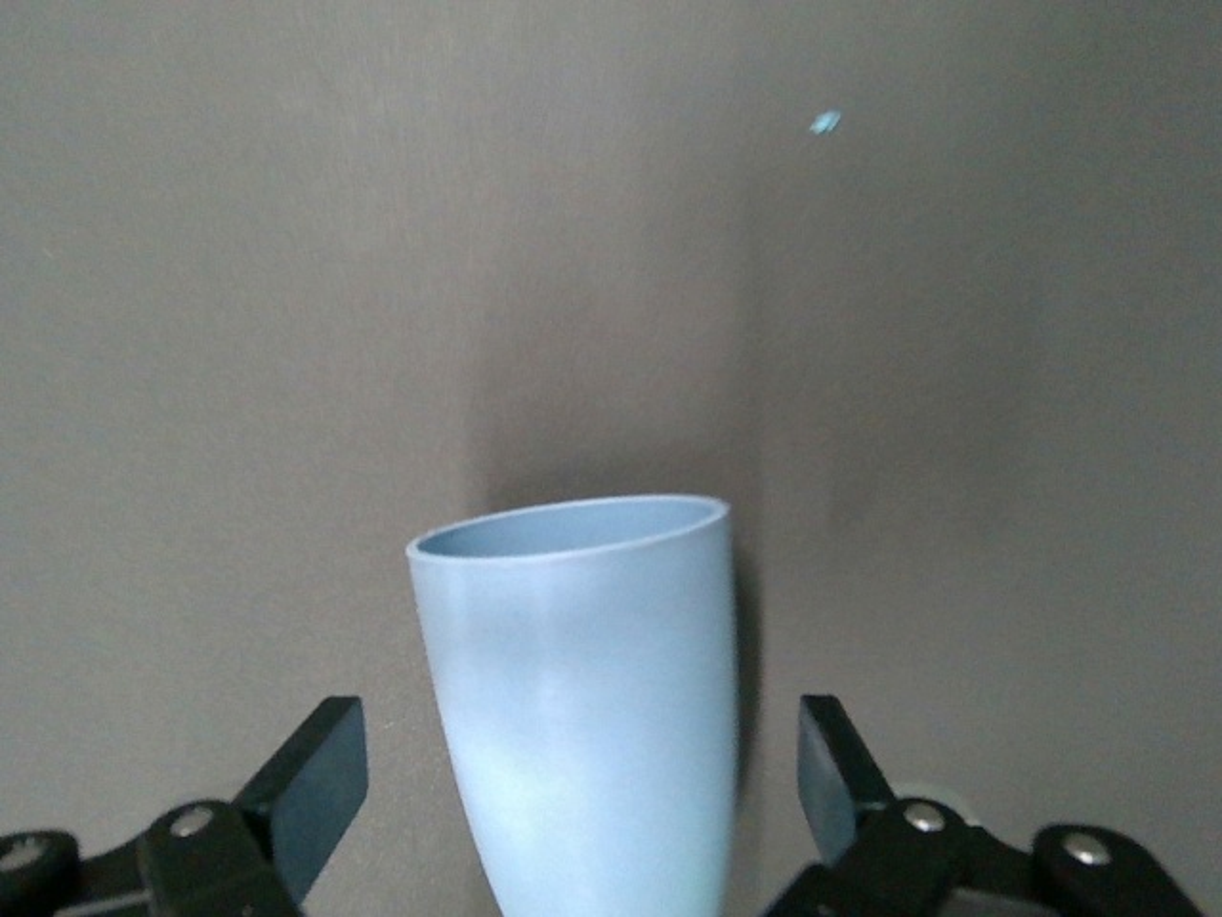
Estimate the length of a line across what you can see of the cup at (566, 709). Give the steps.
Real span ≈ 7.2 cm
Endpoints: (440, 714), (733, 703)
Span in the image = √((733 − 440)² + (714 − 703)²) = 293 px
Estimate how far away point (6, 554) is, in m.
0.221
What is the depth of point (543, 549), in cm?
21.0
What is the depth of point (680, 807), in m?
0.170
